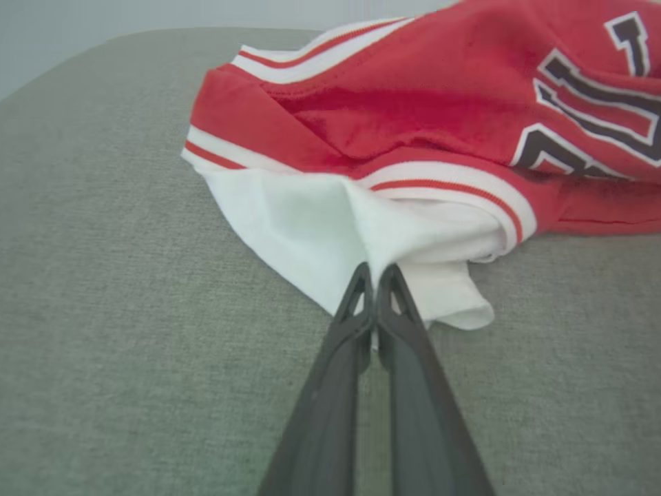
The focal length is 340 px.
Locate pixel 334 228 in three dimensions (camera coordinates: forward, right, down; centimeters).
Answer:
(13.0, 0.2, -0.8)

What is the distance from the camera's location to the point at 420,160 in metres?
0.131

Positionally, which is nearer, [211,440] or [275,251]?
[211,440]

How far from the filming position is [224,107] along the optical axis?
0.154 metres

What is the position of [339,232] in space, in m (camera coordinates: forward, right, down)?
(0.130, 0.004, -0.006)

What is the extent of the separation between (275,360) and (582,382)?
112 millimetres

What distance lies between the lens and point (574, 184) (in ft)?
0.451

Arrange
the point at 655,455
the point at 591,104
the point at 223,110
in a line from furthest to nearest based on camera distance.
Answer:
1. the point at 223,110
2. the point at 591,104
3. the point at 655,455

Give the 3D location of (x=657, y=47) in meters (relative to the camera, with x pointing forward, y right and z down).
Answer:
(0.109, 0.123, -0.077)

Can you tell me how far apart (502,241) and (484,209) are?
1.6 centimetres

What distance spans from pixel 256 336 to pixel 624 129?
165 mm

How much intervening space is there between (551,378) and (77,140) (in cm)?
27.5

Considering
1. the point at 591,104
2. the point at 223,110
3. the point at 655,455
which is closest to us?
the point at 655,455

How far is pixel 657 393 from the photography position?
101 mm

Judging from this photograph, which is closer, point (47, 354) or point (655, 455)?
point (655, 455)

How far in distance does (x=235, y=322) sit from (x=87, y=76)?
0.266m

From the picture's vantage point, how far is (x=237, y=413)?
116 mm

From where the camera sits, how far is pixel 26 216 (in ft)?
0.576

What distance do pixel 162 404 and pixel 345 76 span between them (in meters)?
0.140

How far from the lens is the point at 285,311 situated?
0.134 meters

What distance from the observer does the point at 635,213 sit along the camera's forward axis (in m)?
0.138

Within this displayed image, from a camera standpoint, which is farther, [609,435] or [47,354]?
[47,354]

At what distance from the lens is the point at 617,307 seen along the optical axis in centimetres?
12.0
